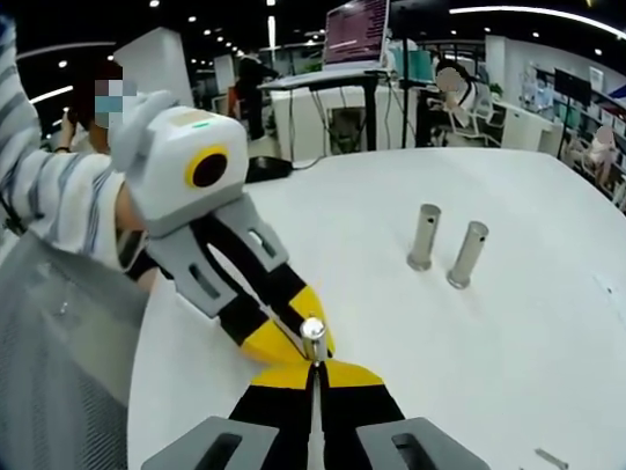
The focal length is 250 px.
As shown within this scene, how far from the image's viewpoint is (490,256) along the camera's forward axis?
0.226 metres

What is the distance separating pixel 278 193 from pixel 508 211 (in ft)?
1.203

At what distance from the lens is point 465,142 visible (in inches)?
91.50

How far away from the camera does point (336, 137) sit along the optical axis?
2.189 m

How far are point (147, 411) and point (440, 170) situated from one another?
0.534 metres

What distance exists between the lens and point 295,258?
256 mm

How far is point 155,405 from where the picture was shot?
0.431 ft

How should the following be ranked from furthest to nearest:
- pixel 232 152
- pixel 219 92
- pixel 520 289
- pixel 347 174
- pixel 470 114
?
pixel 219 92
pixel 470 114
pixel 347 174
pixel 520 289
pixel 232 152

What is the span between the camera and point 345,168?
1.411 ft

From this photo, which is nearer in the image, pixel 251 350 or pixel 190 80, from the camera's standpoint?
pixel 251 350

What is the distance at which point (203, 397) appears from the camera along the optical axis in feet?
0.466

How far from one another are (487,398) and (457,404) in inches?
1.07

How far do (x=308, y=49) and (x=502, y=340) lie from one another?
563.5cm

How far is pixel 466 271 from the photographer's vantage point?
0.621ft

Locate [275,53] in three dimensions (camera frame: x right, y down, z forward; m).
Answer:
(-0.759, -3.852, 4.112)

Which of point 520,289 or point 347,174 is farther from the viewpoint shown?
point 347,174

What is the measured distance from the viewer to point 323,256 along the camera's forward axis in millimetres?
255

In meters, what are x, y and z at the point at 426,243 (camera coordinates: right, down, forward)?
(0.103, 0.007, 0.207)

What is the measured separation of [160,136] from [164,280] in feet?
0.702

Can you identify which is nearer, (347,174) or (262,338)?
(262,338)

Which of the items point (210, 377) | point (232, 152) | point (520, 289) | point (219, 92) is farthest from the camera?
point (219, 92)

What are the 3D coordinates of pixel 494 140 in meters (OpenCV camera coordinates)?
(2.533, -1.381, 2.562)

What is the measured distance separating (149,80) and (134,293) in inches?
171.31
